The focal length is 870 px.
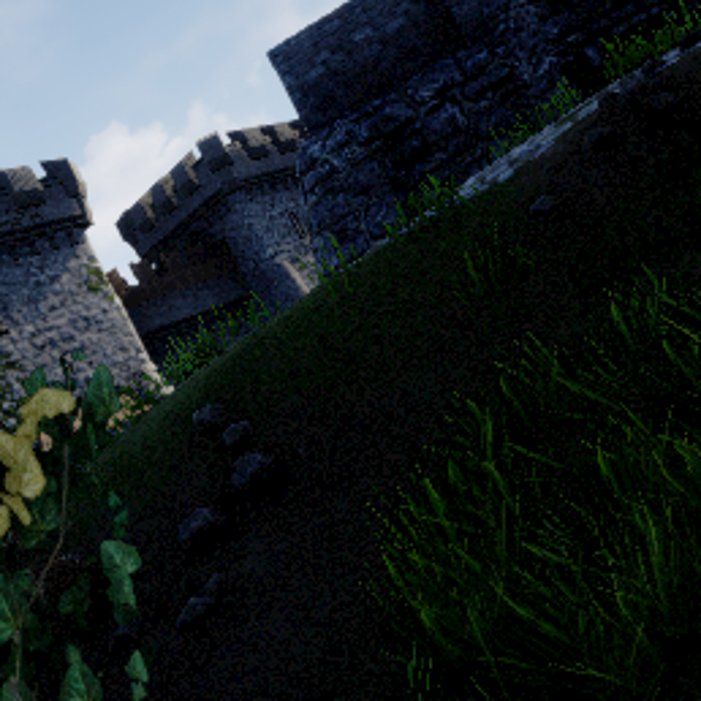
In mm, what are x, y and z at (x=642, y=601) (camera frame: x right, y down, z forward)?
(1013, 864, 2999)

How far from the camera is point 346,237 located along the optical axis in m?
14.9

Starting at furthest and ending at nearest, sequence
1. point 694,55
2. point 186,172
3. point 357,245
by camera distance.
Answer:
point 186,172 → point 357,245 → point 694,55

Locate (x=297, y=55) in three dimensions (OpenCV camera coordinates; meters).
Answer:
(-0.98, -5.55, 16.19)

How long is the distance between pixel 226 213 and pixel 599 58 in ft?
124

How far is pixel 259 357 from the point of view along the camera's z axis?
7.15 metres

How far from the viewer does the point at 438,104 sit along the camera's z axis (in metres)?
15.0

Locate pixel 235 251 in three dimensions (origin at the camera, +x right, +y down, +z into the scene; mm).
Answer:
(-6714, -5892, 51067)

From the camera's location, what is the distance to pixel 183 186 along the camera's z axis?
50745mm

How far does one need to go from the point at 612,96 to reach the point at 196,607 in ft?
16.7

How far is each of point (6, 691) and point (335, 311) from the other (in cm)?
484

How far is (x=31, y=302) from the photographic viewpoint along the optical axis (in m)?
39.3

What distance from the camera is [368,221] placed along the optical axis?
14.8 meters

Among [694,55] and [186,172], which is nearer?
[694,55]

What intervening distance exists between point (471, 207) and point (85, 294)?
119ft

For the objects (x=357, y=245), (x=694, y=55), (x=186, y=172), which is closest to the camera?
(x=694, y=55)

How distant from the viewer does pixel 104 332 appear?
41119mm

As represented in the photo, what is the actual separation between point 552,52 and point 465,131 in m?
1.96

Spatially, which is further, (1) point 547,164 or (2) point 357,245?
(2) point 357,245

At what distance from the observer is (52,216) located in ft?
134

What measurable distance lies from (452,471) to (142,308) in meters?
43.3

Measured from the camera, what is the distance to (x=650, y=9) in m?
14.4

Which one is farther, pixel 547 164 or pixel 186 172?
pixel 186 172
